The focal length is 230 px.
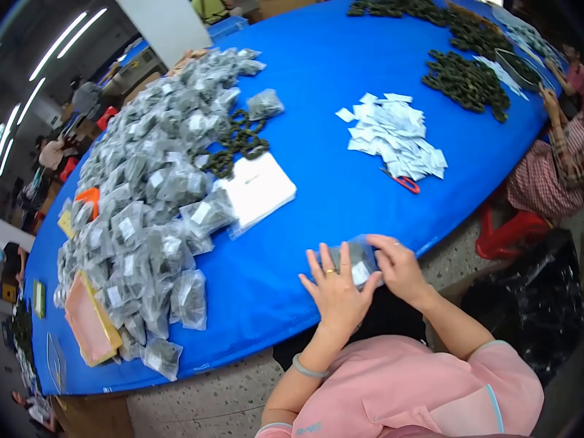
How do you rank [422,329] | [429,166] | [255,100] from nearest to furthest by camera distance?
[429,166]
[422,329]
[255,100]

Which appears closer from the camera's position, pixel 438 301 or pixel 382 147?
pixel 438 301

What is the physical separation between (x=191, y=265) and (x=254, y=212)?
7.42 inches

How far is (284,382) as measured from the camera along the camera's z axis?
0.316 m

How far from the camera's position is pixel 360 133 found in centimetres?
49.6

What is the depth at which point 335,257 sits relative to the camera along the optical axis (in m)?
0.388

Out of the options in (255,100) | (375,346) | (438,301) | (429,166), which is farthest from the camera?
(255,100)

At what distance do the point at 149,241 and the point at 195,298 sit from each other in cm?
16.6

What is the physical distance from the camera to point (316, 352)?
1.054ft

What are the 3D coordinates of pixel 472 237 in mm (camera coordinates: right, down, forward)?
(1032, 104, 971)

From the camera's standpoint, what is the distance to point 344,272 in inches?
14.29

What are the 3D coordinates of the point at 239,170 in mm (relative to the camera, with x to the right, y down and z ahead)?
(-136, -124, 558)

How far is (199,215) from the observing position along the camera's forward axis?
462mm

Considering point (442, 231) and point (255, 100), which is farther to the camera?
point (255, 100)

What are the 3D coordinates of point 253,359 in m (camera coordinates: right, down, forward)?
(-0.216, 0.797, 1.080)

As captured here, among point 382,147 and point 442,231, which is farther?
point 382,147

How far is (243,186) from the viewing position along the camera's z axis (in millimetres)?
532

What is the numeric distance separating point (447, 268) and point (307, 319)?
999 millimetres

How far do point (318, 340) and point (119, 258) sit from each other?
19.00 inches

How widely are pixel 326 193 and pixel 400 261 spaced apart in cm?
21.4

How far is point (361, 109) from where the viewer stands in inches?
20.99

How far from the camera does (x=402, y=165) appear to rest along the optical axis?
0.438 m

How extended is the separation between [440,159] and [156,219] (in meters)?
0.714
